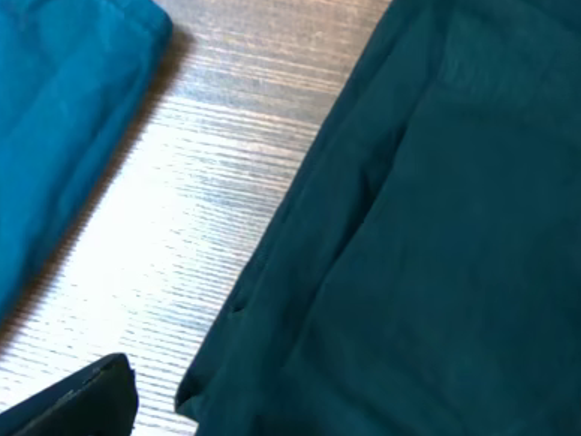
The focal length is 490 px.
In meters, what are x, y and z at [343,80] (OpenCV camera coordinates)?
(0.024, -0.061, 0.213)

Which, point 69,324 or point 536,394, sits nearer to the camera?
point 536,394

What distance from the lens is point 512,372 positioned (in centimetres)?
18.4

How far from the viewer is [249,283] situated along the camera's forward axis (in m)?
0.203

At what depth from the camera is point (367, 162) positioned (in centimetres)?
19.9

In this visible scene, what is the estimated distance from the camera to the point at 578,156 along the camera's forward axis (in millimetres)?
192

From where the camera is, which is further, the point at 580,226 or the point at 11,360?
the point at 11,360

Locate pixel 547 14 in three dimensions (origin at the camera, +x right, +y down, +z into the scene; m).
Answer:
(0.114, -0.091, 0.198)

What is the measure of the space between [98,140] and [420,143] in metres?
0.129

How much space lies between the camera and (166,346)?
205 millimetres

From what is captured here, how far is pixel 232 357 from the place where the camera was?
0.194 meters

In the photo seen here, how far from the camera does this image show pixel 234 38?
220mm

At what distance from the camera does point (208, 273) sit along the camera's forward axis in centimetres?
20.7

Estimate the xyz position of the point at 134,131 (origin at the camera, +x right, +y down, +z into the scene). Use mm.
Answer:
(-65, -37, 217)

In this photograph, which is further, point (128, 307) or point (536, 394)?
point (128, 307)

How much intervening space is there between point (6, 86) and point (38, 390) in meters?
0.118

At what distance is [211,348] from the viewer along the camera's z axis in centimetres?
20.1

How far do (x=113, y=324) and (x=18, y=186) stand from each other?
0.063 m

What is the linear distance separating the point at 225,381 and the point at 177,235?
0.062 m

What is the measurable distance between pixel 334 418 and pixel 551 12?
19.6cm

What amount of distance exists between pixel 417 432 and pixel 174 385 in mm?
97
